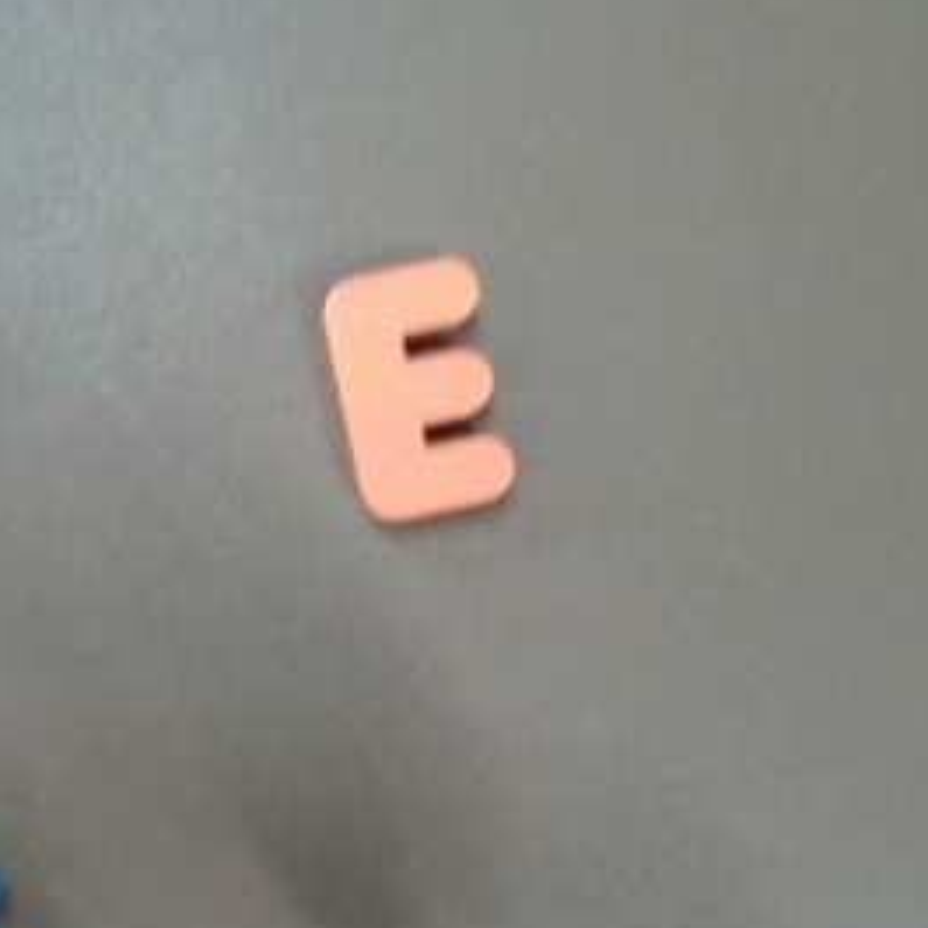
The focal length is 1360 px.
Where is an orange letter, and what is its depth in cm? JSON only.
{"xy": [397, 397], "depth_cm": 17.6}
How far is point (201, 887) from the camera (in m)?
0.187
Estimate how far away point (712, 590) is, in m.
0.186
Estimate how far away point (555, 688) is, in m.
0.187
